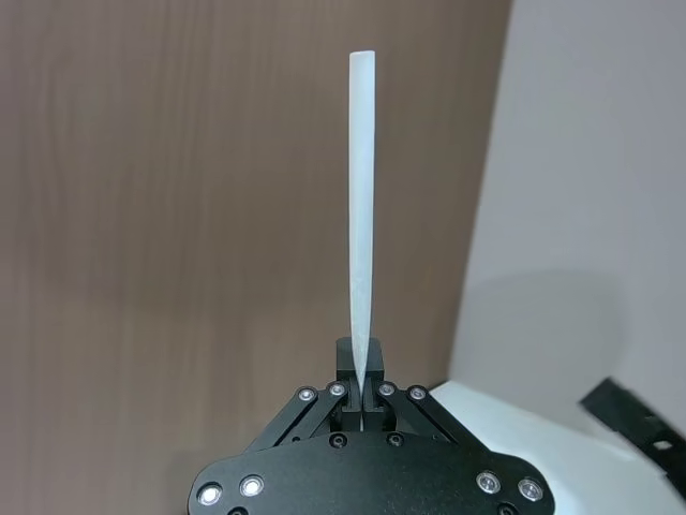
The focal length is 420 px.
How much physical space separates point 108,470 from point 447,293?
581 millimetres

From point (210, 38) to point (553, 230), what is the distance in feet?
1.960

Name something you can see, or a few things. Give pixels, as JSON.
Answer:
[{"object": "straw", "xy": [360, 214]}]

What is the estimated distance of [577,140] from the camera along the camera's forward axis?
665 millimetres

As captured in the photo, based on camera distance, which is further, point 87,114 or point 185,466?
point 185,466

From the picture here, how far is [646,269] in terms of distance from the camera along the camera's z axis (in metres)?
0.610

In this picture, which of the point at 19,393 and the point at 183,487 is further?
the point at 183,487

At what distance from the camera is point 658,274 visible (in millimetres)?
600

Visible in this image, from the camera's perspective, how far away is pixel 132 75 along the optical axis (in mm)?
283

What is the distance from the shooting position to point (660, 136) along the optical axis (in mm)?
589

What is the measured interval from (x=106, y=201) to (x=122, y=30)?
111 millimetres

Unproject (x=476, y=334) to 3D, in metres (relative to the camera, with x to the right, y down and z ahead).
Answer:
(0.251, 0.135, 0.796)

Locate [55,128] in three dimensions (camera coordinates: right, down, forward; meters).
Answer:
(-0.175, -0.082, 0.254)

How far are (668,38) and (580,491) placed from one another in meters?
0.629

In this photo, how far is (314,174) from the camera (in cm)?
44.0

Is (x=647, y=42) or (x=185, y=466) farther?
(x=647, y=42)

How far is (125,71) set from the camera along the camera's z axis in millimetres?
279

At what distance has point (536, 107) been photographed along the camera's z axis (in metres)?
0.705
